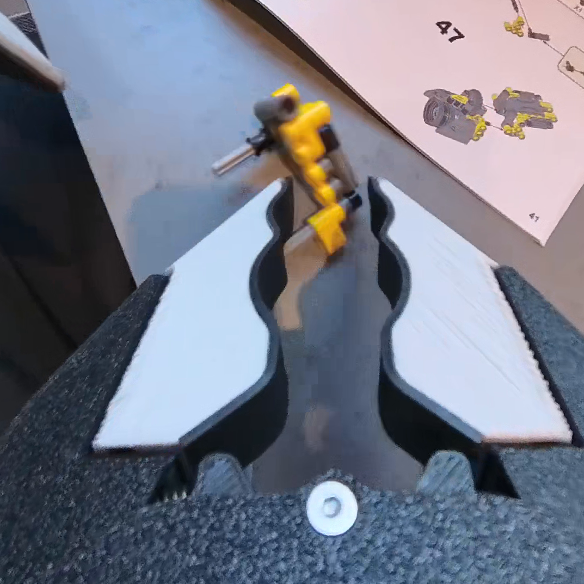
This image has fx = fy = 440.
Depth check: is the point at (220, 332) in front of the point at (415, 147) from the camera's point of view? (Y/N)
Y

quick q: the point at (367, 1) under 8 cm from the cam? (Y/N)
N

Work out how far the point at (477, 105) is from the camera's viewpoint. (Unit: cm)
16.3 cm or so.

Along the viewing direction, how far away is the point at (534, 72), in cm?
Close to 16.5 cm.

